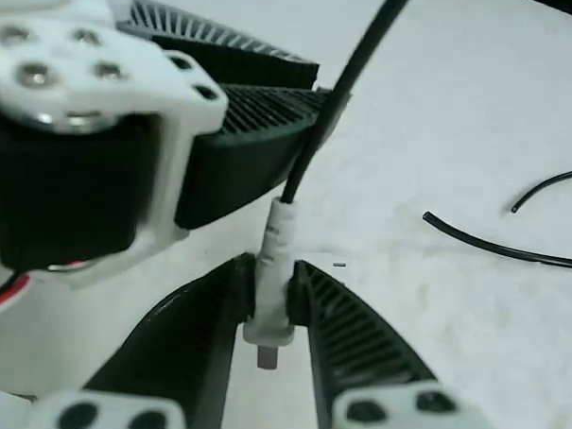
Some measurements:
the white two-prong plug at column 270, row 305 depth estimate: 12.9 centimeters
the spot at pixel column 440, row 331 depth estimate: 23.9 centimeters
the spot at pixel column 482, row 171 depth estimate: 29.2 centimeters
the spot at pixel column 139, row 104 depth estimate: 7.3 centimeters
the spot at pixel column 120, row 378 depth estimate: 8.3 centimeters
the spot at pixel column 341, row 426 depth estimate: 7.2 centimeters
